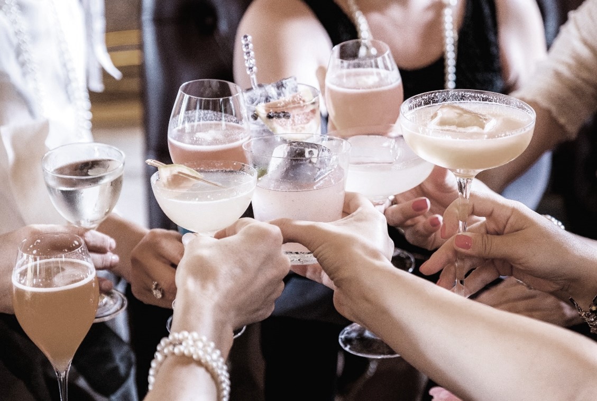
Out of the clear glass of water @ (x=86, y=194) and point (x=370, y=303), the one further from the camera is the clear glass of water @ (x=86, y=194).
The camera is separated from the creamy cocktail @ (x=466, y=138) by 711 mm.
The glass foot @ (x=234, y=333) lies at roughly 762 mm from the camera.
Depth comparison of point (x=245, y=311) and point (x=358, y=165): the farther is point (x=358, y=165).
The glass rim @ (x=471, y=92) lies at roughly 797 mm from the camera.
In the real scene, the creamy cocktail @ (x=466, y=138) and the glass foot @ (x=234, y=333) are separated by 235 mm, point to point.
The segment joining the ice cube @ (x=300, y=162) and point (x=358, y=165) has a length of 99 mm.
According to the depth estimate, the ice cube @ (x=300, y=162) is 719 mm from the camera.
